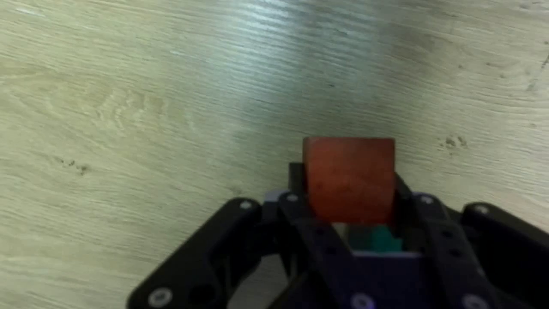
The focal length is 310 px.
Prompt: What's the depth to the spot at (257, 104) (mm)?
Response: around 260 millimetres

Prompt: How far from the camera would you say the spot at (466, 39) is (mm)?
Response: around 261 millimetres

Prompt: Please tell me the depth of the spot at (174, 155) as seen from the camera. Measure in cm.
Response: around 26.0 centimetres

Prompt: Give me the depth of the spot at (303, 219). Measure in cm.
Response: around 10.6 centimetres

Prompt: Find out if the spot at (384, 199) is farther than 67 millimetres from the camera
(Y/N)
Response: Y

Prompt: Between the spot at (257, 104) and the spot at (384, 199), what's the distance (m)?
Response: around 0.149 metres

